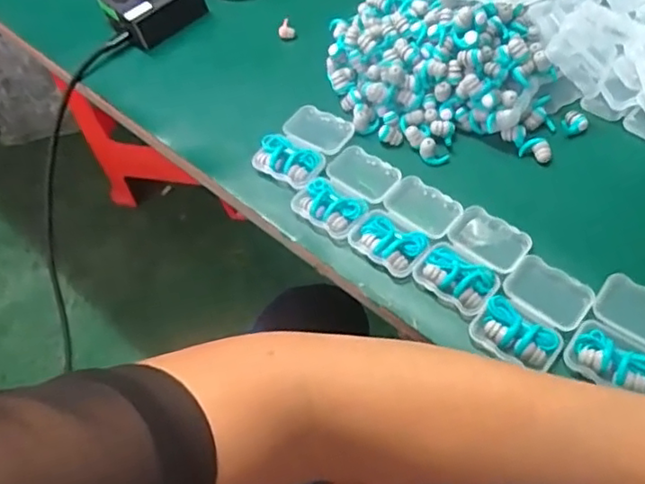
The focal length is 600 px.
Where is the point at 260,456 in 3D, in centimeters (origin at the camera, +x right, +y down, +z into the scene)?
(-2.4, 8.9, 25.6)

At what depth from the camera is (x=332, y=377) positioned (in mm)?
269

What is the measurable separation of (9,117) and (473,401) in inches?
68.49

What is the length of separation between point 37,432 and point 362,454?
128 millimetres

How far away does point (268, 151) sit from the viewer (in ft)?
1.606

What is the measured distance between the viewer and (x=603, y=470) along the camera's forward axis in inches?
10.03

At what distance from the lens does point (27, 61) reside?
1.731 m

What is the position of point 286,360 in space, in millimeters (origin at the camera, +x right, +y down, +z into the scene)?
(-15, 53, 272)

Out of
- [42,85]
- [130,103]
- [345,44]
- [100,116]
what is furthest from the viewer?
[42,85]

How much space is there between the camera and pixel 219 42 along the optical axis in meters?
0.590

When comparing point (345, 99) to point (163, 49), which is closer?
point (345, 99)

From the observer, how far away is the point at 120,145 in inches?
52.87

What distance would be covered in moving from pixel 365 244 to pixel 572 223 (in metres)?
0.168

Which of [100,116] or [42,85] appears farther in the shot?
[42,85]

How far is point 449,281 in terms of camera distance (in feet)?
1.312

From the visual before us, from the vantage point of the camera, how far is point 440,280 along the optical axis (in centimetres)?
40.1

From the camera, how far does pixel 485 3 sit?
1.510 ft

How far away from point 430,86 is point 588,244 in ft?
0.580

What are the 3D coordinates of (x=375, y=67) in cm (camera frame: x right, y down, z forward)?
(4.6, -14.7, 49.3)

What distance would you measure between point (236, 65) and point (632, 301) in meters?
0.406

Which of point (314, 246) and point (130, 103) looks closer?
point (314, 246)

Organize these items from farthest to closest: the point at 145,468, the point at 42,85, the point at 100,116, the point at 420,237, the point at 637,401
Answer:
the point at 42,85 > the point at 100,116 > the point at 420,237 > the point at 637,401 > the point at 145,468

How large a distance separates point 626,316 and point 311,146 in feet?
0.880
